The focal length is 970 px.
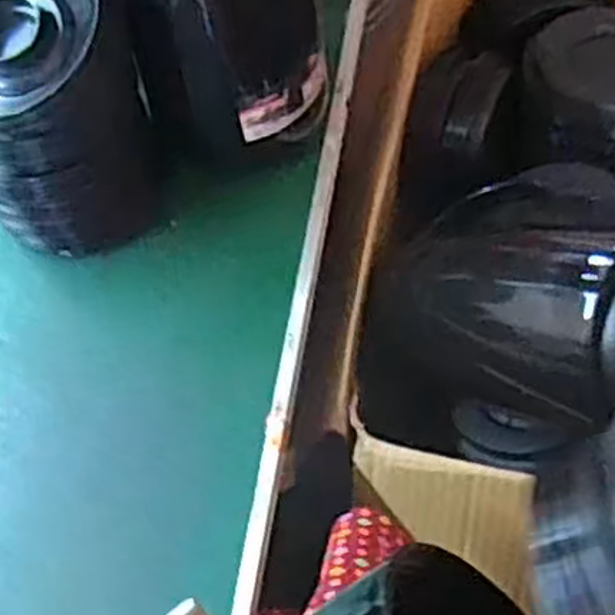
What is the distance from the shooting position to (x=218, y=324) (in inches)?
24.53

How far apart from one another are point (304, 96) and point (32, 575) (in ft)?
1.140

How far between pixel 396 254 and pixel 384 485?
0.180 metres

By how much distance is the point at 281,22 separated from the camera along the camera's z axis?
619mm

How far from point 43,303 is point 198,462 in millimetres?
164

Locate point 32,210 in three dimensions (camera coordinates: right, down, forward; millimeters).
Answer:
(-178, -63, 621)

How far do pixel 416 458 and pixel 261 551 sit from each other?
0.118 meters

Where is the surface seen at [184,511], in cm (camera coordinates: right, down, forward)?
(-7.2, 11.9, 56.3)

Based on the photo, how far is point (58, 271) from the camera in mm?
659

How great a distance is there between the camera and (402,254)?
0.705 meters

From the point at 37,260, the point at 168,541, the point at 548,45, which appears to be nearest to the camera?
the point at 168,541

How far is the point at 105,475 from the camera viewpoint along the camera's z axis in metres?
0.581

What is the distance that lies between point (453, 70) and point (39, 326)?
386mm

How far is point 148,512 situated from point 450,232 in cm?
29.7

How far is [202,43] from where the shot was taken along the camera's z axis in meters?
0.602

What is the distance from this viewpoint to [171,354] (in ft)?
2.029

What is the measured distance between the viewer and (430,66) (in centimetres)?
79.1

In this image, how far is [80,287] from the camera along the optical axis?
65.3 centimetres

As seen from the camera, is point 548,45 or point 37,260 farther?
point 548,45

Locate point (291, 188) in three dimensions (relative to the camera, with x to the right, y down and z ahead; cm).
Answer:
(-1.1, -8.1, 66.1)

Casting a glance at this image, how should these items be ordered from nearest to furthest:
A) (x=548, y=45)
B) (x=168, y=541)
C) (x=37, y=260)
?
(x=168, y=541) → (x=37, y=260) → (x=548, y=45)

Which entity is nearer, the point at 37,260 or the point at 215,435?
the point at 215,435
